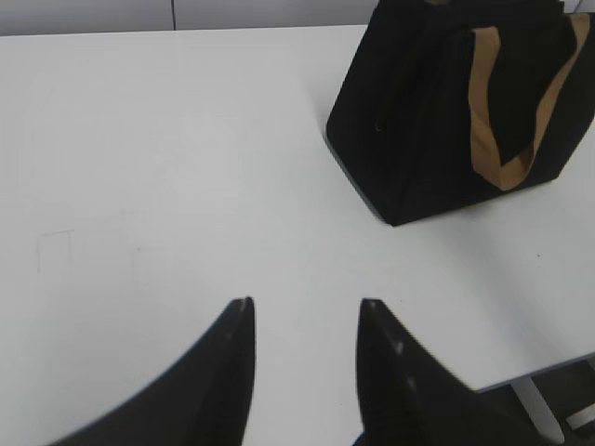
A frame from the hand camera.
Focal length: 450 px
Query: Report the depth value at point column 431, row 306. Answer in a sentence.
Result: Point column 431, row 306 sits about 15.9 inches away.
Query: Report the depth value at point column 94, row 310. Answer in a sentence.
Result: Point column 94, row 310 sits about 14.0 inches away.
Query: Report the depth value at point column 302, row 329. Answer in a sentence.
Result: Point column 302, row 329 sits about 14.7 inches away.
